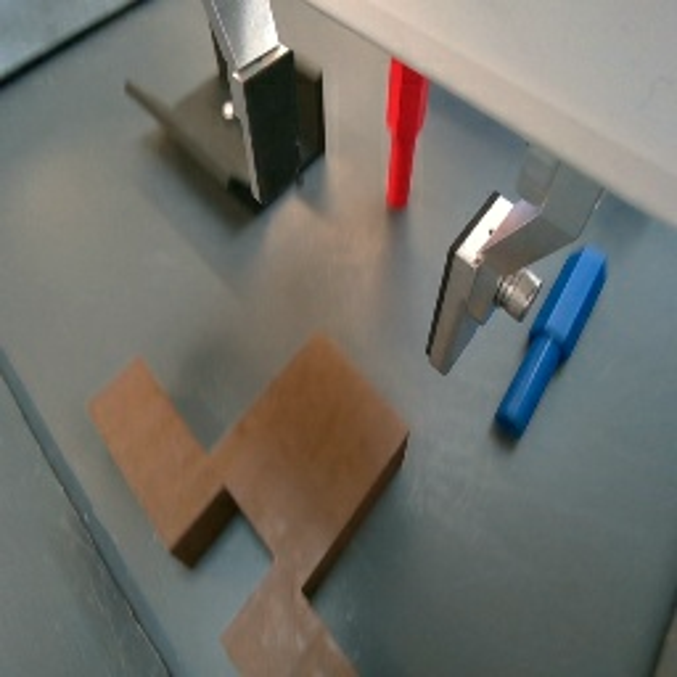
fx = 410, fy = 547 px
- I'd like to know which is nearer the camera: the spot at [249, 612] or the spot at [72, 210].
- The spot at [249, 612]
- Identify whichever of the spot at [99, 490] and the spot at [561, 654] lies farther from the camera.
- The spot at [99, 490]
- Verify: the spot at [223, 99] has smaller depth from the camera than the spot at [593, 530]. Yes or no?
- No
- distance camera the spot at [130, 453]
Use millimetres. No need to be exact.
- About 187 millimeters
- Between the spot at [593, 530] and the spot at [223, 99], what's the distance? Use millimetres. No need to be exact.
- About 334 millimeters
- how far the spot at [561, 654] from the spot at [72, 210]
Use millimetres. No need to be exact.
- About 357 millimeters
